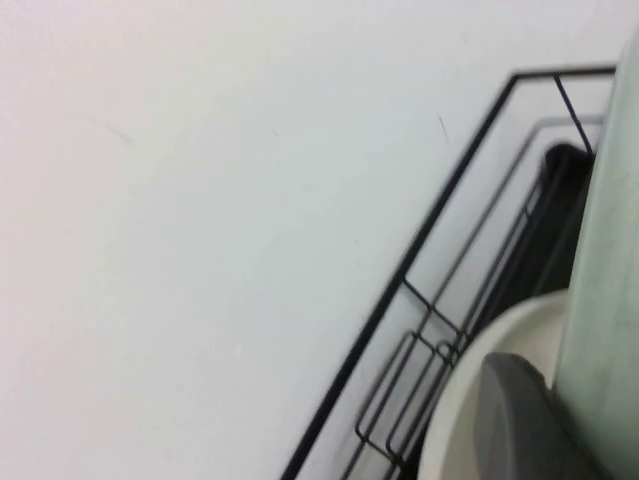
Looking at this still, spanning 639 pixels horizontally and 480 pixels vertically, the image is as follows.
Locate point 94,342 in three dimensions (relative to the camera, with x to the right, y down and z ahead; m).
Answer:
(-0.106, 0.045, 0.290)

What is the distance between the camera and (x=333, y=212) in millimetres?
370

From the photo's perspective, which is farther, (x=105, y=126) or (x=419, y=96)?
(x=419, y=96)

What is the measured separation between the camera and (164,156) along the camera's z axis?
302mm

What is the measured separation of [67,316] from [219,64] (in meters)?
0.146

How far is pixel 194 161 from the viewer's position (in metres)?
0.312

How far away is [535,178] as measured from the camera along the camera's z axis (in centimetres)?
46.2

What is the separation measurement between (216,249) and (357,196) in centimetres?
10.3

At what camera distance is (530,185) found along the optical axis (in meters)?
0.460

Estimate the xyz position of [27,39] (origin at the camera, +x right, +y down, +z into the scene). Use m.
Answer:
(-0.125, -0.090, 0.263)

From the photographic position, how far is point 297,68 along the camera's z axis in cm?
34.1

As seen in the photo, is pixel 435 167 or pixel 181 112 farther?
pixel 435 167

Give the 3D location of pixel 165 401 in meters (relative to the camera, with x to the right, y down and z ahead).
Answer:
(-0.079, 0.080, 0.317)

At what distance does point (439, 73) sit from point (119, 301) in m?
0.257

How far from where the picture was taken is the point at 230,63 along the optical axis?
12.50 inches

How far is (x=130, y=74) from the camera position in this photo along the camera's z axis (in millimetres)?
290

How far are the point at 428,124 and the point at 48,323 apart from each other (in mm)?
264

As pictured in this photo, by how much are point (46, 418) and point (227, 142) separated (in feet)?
0.527

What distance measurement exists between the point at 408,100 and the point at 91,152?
207 mm

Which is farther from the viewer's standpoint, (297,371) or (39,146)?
(297,371)

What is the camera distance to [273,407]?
0.355 m
